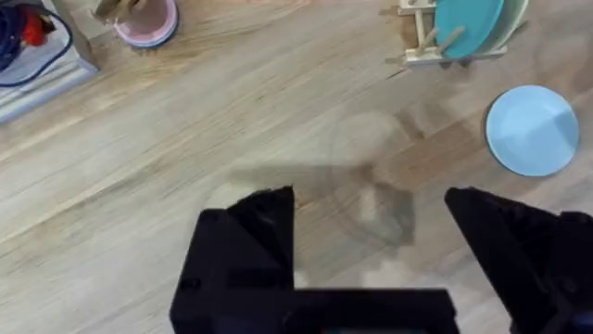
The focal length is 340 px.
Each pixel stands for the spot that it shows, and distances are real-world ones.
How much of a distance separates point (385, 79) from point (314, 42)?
103mm

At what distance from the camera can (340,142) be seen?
0.423m

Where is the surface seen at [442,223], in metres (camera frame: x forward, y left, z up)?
(0.414, -0.182, -0.065)

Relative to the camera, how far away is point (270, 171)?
41.9 centimetres

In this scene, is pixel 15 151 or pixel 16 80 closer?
pixel 16 80

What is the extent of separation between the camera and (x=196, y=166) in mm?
419

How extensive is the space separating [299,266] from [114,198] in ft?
0.794

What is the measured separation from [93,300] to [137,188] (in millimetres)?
140

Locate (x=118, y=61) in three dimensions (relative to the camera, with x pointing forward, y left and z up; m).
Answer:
(0.433, 0.225, 0.139)

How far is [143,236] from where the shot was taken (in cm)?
41.0

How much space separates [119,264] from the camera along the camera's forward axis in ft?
1.332

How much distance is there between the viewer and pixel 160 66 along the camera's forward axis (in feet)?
1.418

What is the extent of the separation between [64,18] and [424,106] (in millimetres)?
453

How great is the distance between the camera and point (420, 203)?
1.365ft

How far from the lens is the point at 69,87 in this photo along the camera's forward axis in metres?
0.428
